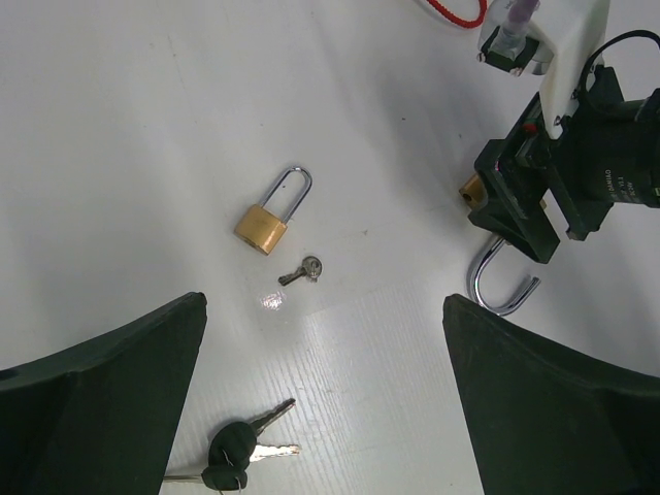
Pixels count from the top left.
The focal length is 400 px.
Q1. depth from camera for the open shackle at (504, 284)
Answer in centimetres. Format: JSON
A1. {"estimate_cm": 35.1}

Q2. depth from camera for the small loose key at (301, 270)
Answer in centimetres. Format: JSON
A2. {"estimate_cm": 30.3}

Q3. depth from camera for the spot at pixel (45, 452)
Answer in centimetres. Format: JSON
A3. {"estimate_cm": 6.7}

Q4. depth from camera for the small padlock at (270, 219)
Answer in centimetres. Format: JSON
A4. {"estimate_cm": 29.1}

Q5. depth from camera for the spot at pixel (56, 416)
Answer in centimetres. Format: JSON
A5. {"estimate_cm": 6.9}

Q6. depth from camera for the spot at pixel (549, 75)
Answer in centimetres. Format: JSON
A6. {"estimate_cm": 20.4}

